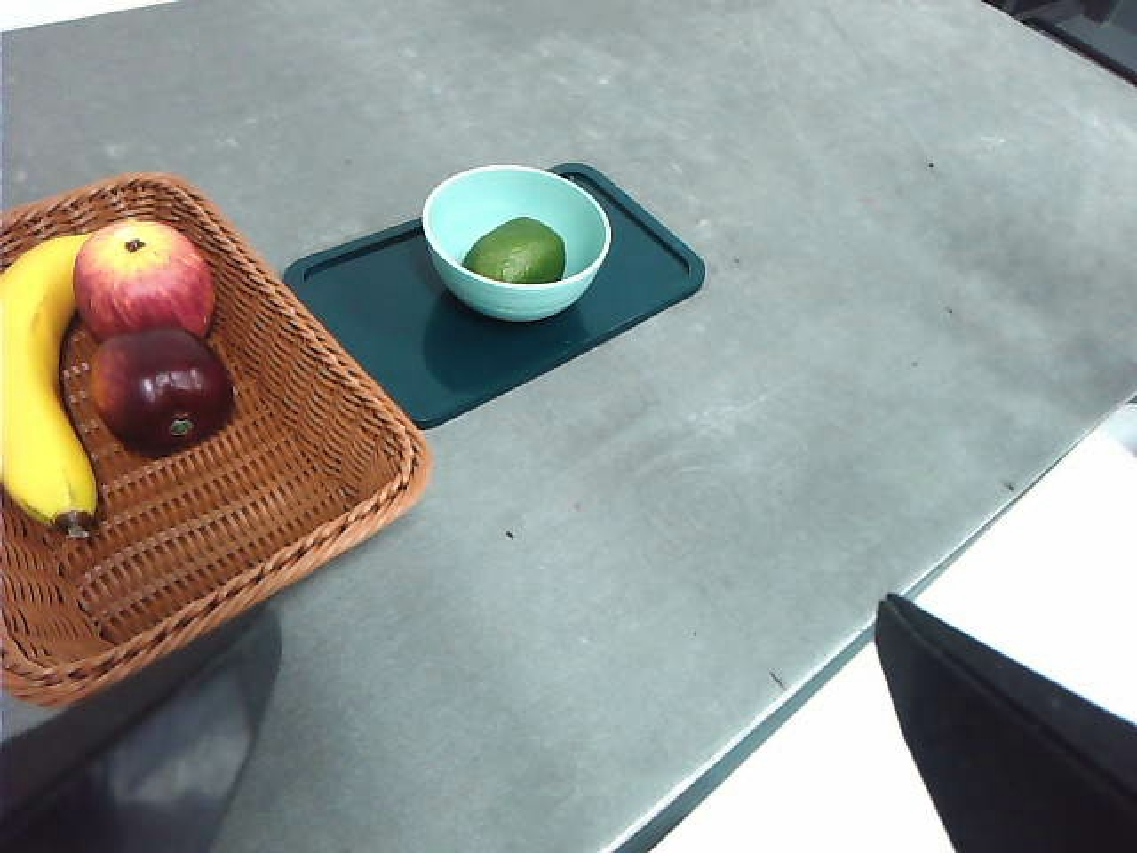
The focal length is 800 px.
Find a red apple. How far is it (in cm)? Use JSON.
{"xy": [144, 274], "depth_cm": 42.5}
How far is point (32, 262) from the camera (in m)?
0.443
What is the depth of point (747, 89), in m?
0.776
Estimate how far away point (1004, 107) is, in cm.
82.8
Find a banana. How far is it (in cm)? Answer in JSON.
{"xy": [39, 393], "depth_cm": 40.5}
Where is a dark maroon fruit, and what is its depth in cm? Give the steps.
Pixel: (162, 390)
Opposite edges: (139, 332), (185, 446)
Apparent span = √((185 − 139)² + (446 − 332)²) = 123 px
Real span ≈ 6.1 cm
Distance from the camera = focal length × real span ÷ apparent span = 800 × 6.1 ÷ 123 = 39.7 cm
